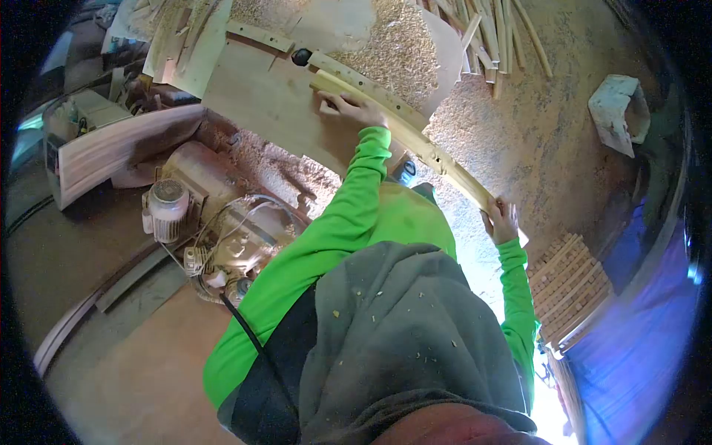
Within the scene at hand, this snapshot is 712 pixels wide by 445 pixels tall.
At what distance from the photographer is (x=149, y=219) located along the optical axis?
68.5 centimetres

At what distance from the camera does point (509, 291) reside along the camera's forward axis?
0.418 metres

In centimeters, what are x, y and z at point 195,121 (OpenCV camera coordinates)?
(-106.4, -69.0, 112.5)

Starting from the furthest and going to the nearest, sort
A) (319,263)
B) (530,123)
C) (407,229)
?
(530,123), (407,229), (319,263)

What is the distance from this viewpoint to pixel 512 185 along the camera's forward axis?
121.7 centimetres

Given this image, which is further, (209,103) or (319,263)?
(209,103)

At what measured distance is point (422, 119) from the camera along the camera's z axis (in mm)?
437

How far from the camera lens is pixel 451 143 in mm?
1170

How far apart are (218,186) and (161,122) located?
2.082 ft

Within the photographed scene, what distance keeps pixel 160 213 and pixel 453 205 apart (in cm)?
157.3

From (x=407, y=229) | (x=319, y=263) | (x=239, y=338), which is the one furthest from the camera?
(x=407, y=229)

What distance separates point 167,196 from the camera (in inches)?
26.35

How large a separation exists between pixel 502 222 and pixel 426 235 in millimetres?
208

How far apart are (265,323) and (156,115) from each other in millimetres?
1391

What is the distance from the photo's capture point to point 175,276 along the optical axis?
2.699 ft

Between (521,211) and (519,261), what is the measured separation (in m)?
1.173

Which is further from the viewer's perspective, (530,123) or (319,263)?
(530,123)

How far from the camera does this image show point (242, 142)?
1311 millimetres

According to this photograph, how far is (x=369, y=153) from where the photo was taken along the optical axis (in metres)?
0.387

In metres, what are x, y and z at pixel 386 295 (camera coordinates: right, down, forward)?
(0.027, 0.061, 0.190)

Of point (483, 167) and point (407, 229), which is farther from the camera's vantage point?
point (483, 167)

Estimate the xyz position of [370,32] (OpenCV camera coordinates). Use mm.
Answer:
(33, -404, 350)

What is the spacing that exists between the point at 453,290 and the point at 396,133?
0.324 metres
